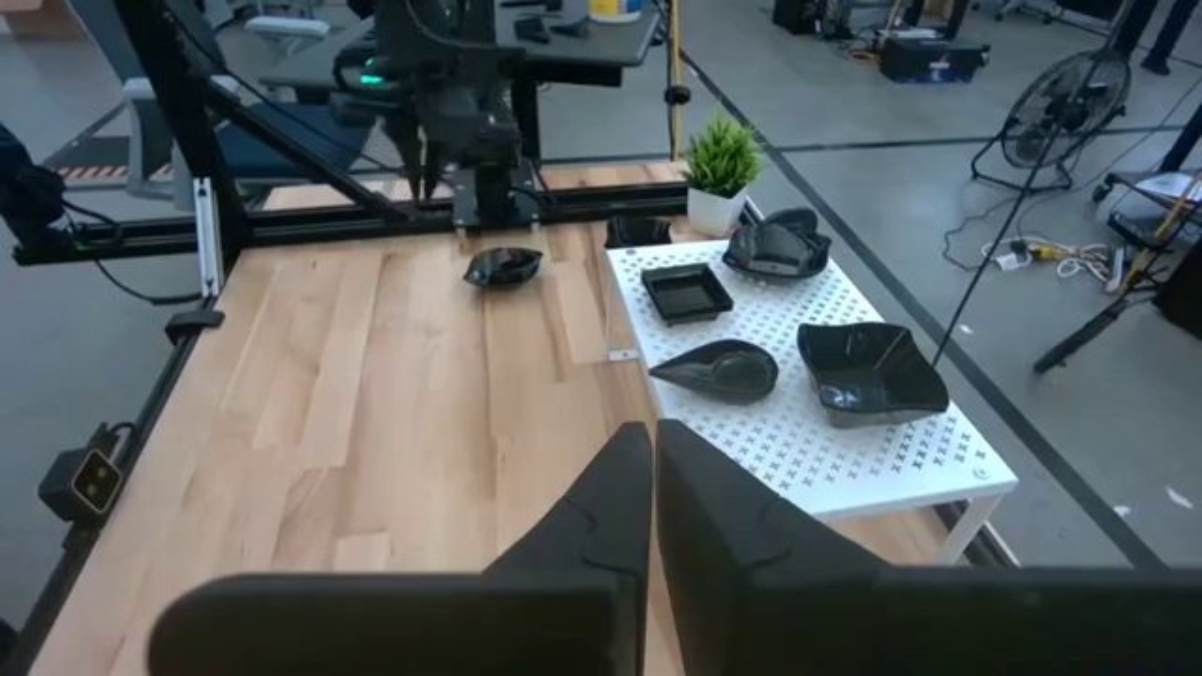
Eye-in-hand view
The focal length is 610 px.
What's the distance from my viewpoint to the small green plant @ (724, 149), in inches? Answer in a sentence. The estimated depth of the small green plant @ (724, 149) from the camera is 31.9in.
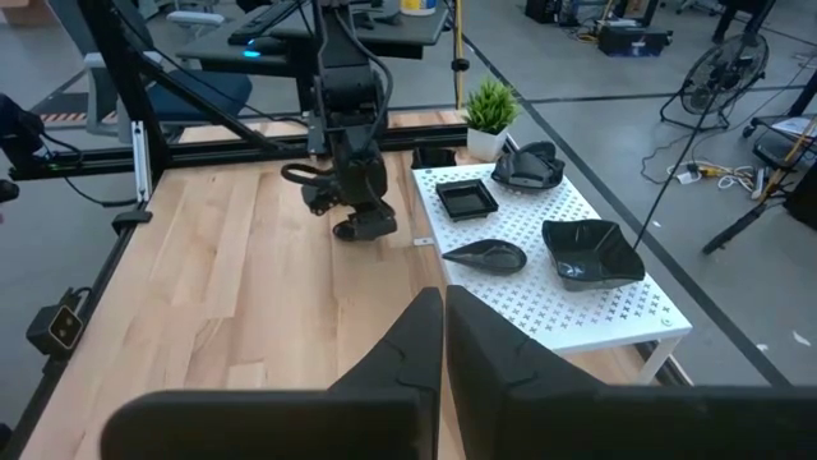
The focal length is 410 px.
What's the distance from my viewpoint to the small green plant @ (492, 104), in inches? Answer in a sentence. The estimated depth of the small green plant @ (492, 104) from the camera is 31.9in.
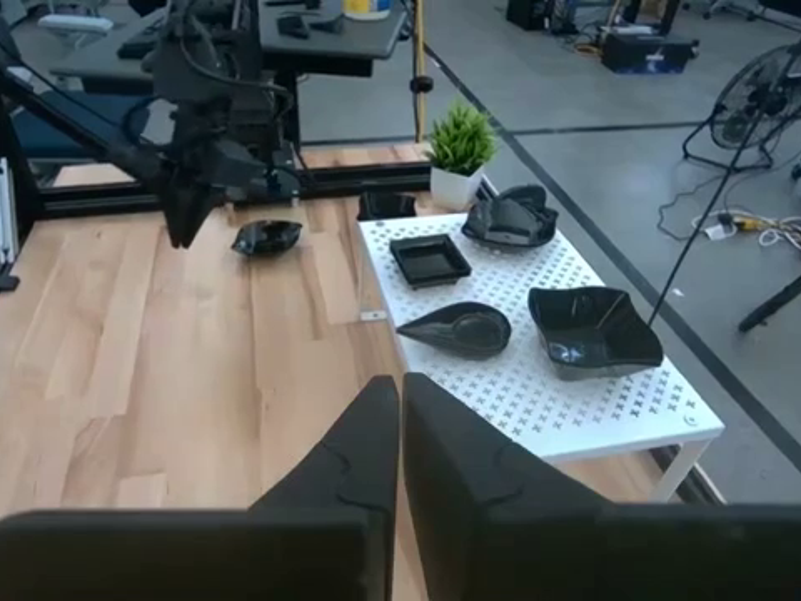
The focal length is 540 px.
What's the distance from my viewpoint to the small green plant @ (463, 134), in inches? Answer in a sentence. The estimated depth of the small green plant @ (463, 134) from the camera is 31.9in.
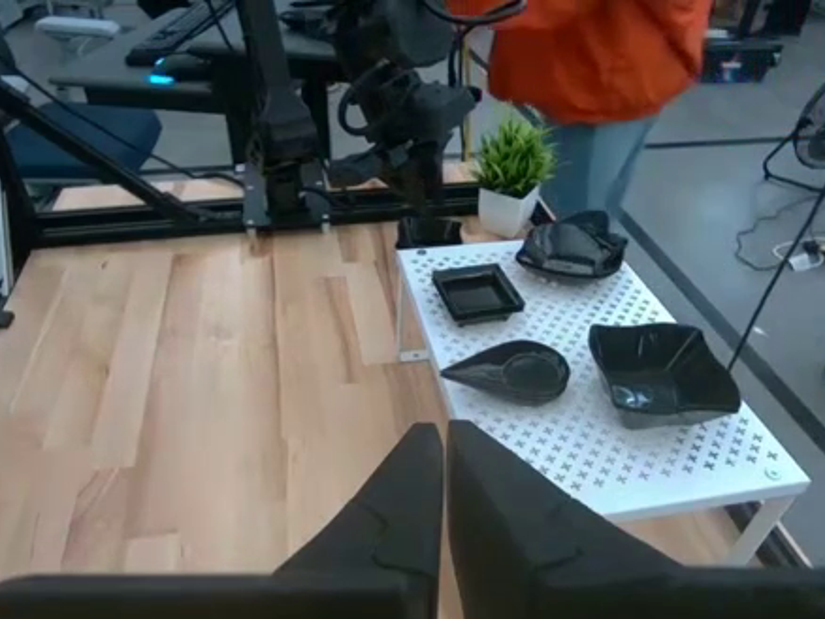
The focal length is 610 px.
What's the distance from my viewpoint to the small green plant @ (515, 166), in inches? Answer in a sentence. The estimated depth of the small green plant @ (515, 166) from the camera is 32.0in.
